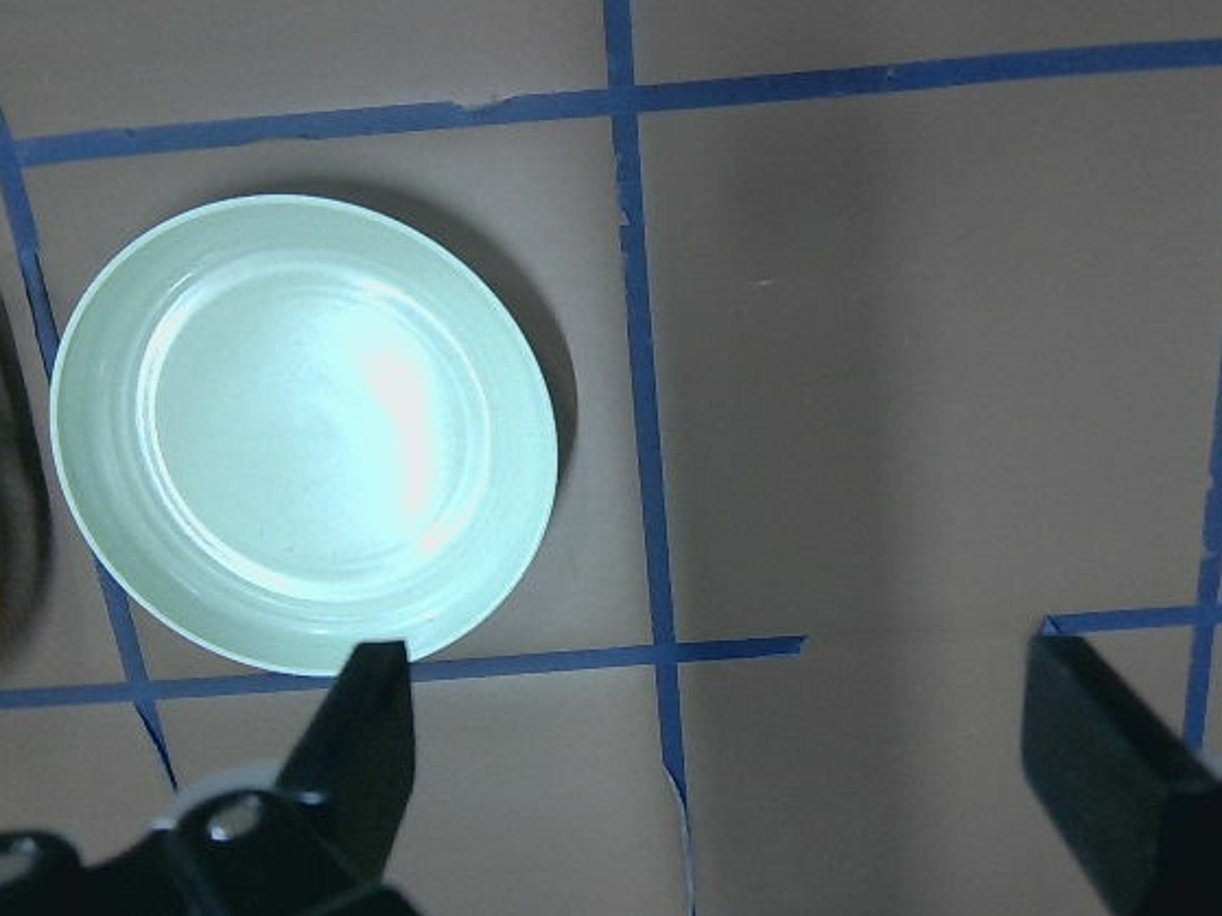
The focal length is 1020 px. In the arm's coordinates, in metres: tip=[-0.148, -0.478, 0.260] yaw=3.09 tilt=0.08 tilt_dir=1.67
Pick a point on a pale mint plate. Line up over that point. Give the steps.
Pale mint plate: pixel (307, 438)
Going straight down, the gripper lands at: (676, 326)
Offset right in the image ≈ -0.151 m
Offset up in the image ≈ -0.043 m
Image right, in the arm's axes = (cos(yaw), sin(yaw)) = (cos(3.09), sin(3.09)) = (-0.999, 0.052)
Image up, in the arm's axes = (-sin(yaw), cos(yaw)) = (-0.052, -0.999)
Move = offset right * image right + offset up * image up = -0.151 * (-0.999, 0.052) + (-0.043) * (-0.052, -0.999) = (0.153, 0.035) m
New position = tip + move = (-0.148, -0.478) + (0.153, 0.035) = (0.005, -0.443) m
Distance to move = sqrt(0.153^2 + 0.035^2) = 0.157 m
Lined up before the move (within 0.02 m)? 0.157 >= 0.02, so no
